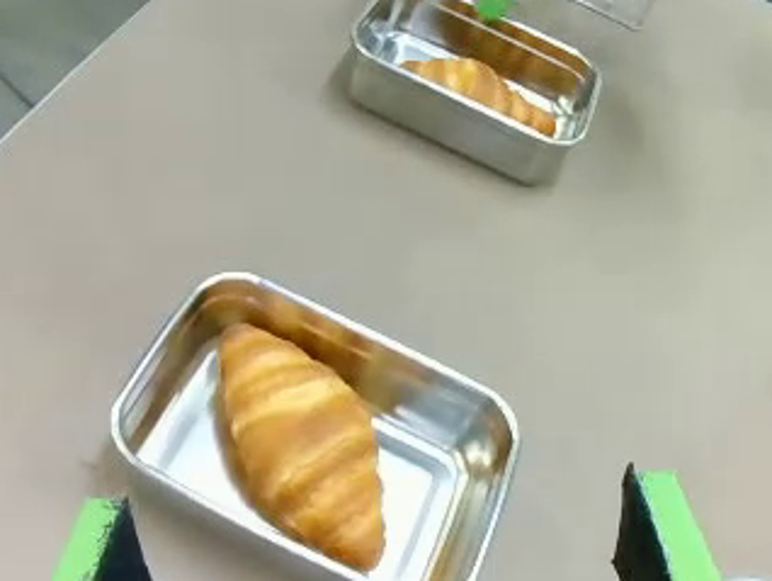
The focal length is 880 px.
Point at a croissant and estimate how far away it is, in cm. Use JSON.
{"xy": [299, 429], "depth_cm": 42.4}
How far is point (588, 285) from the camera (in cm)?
60.0
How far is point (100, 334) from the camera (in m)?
0.478
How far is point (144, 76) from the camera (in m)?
0.619
